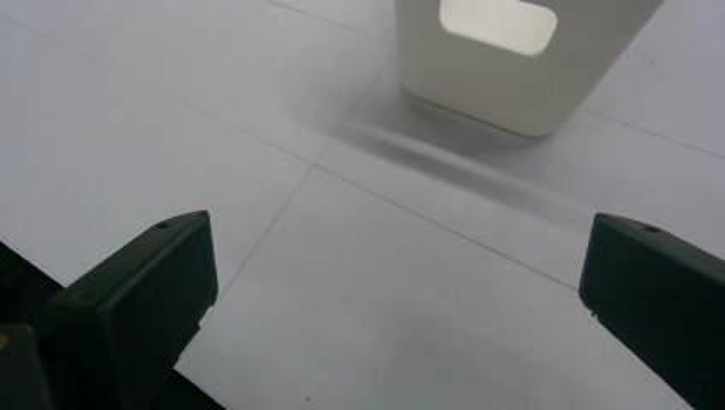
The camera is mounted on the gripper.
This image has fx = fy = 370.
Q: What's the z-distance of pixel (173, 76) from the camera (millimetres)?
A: 223
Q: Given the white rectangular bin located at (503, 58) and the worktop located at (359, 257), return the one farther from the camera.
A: worktop
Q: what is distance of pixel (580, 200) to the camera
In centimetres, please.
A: 17.1
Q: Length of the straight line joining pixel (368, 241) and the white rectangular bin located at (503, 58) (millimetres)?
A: 95
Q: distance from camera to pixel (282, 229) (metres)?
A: 0.177
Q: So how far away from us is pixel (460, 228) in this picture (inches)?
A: 6.7
